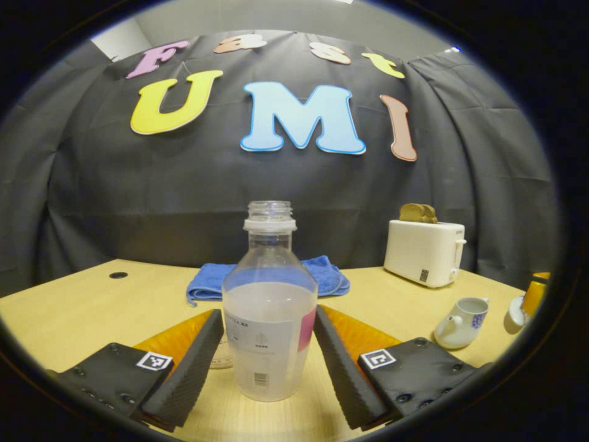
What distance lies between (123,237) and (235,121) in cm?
56.6

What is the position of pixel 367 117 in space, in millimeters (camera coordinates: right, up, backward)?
(274, 409, -570)

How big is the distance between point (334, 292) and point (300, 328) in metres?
0.31

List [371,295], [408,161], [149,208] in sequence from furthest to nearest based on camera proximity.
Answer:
1. [408,161]
2. [149,208]
3. [371,295]

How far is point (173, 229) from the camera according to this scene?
1.595 feet

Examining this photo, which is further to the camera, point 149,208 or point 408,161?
point 408,161

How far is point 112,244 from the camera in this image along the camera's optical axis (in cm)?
44.9

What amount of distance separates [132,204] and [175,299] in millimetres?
387

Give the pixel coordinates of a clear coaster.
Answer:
(222, 356)

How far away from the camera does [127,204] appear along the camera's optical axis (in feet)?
1.48

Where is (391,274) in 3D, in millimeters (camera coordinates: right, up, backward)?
(293, -173, -513)

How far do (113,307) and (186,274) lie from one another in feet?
0.80

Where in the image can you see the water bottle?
[269,318]

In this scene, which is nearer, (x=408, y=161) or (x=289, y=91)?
(x=289, y=91)

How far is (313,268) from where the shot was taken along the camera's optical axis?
0.49m

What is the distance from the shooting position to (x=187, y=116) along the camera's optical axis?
1.552 ft

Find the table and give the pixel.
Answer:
(72, 306)

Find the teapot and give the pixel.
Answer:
(460, 322)

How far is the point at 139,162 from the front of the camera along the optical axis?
0.45 m

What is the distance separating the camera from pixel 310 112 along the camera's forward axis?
0.54 meters

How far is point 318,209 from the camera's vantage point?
0.55 meters
